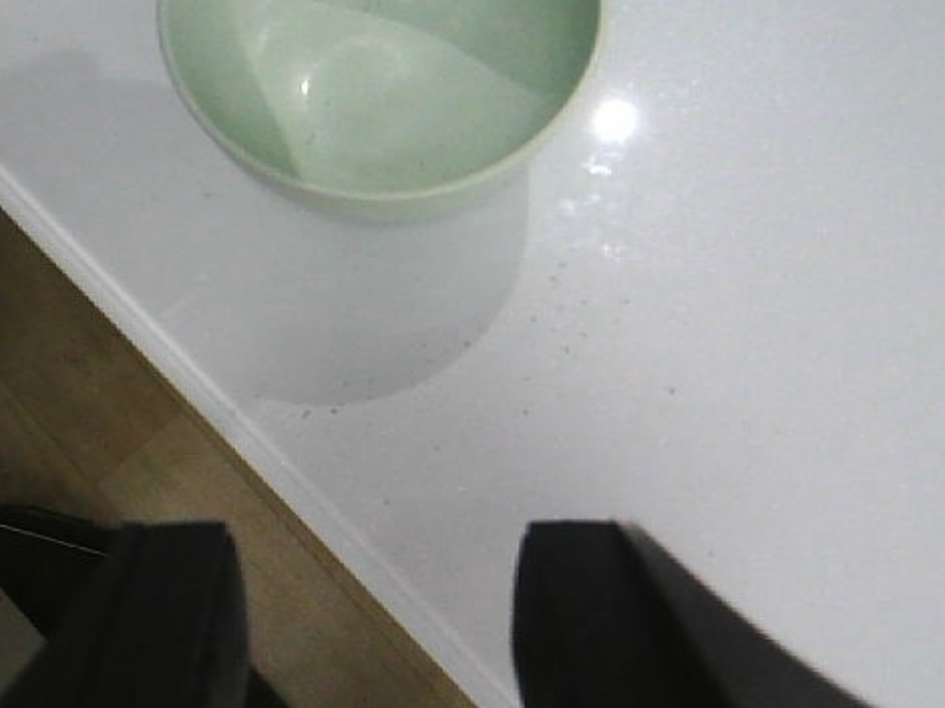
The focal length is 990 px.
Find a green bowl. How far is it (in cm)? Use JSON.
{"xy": [376, 33], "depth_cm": 36.1}
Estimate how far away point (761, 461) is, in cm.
31.0
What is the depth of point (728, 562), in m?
0.30
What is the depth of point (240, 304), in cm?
33.2
